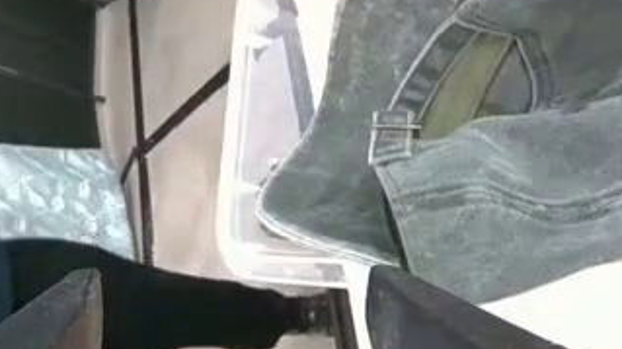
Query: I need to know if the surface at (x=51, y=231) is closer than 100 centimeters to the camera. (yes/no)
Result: No
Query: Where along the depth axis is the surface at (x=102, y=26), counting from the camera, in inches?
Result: About 121.9 inches
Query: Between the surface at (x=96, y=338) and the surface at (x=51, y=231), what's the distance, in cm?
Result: About 234.5 centimeters
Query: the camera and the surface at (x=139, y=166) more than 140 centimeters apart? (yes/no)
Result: Yes
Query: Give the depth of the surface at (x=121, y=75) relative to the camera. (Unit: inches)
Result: About 111.1 inches
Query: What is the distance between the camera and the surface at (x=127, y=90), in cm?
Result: About 275.8 centimeters
